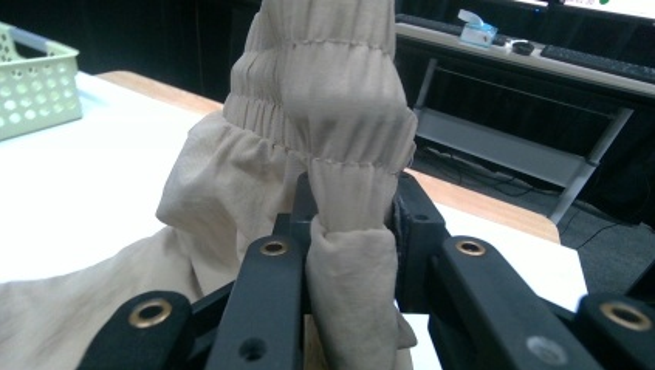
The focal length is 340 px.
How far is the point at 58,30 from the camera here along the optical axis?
1.099 meters

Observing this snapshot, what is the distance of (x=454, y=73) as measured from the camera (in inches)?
57.09

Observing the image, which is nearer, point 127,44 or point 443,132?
point 127,44

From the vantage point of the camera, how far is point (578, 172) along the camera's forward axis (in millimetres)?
1428

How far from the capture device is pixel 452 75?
4.908 ft

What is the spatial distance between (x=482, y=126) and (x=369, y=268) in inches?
65.43

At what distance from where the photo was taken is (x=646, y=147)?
59.04 inches

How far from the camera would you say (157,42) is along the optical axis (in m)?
1.354

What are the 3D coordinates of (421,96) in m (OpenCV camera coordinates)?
(0.438, -0.410, 1.562)

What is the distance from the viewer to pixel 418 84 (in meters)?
1.560

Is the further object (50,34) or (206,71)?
(206,71)

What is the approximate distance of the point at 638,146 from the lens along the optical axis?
150.9cm

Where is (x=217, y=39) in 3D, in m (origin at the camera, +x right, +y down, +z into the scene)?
(-0.455, -0.603, 1.387)

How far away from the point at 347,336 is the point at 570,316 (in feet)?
0.138

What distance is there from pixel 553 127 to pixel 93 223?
166.6 cm

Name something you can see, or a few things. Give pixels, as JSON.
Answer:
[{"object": "gathered waistband", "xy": [324, 116]}]

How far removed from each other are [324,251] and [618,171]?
2.045 m

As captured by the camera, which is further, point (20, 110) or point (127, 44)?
point (127, 44)
